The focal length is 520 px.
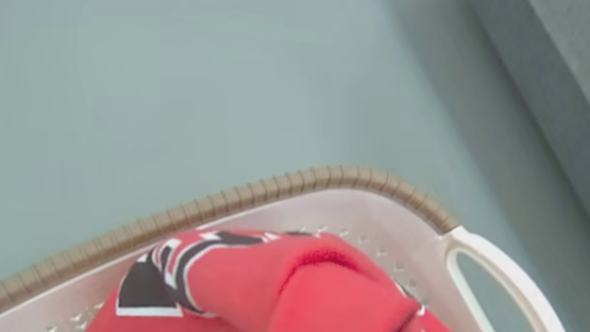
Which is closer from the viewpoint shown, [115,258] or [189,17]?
[115,258]

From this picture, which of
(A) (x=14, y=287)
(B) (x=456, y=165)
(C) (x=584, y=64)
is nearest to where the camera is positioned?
(A) (x=14, y=287)

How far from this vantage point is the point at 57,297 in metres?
0.236

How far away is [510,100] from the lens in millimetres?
538

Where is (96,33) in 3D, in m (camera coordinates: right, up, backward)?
(-0.160, 0.105, -0.443)

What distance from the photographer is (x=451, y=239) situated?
0.803 ft

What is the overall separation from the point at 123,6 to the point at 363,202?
0.986 feet

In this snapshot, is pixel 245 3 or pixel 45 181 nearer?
pixel 45 181

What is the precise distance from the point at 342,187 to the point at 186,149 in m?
0.186

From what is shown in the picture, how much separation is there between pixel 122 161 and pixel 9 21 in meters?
0.144

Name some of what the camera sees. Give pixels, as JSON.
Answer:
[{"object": "basket", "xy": [41, 268]}]

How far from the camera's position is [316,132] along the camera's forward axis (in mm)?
459

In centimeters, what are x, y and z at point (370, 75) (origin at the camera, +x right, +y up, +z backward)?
(7.0, 8.2, -50.6)

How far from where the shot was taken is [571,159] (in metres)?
0.402

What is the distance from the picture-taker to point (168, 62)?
451 mm

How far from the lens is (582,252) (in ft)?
1.568

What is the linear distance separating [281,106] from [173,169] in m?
0.111

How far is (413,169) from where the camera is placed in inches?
18.49
